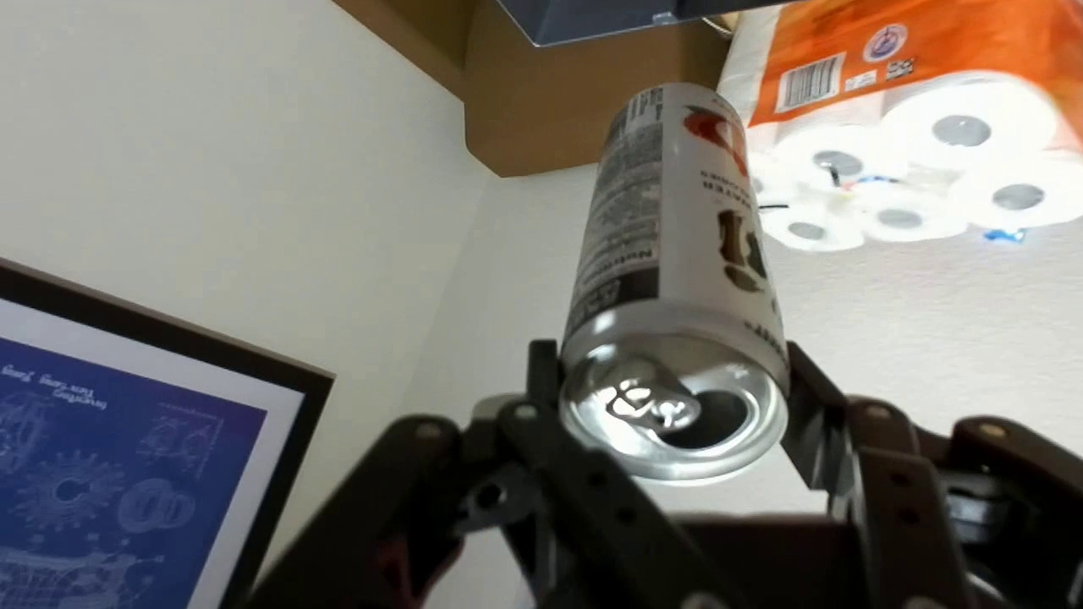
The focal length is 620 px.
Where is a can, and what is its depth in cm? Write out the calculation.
Position in the image: (667, 212)
Endpoints: (574, 285), (770, 282)
Size in pixels = √((770 - 574)² + (285 - 282)²) = 196 px
Physical size ≈ 5.2 cm
Depth = focal length · physical size / size in pixels = 620 · 5.2 / 196 = 16.4 cm
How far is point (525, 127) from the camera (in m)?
1.15
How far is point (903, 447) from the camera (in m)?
0.11
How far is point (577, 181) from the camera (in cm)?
122.4
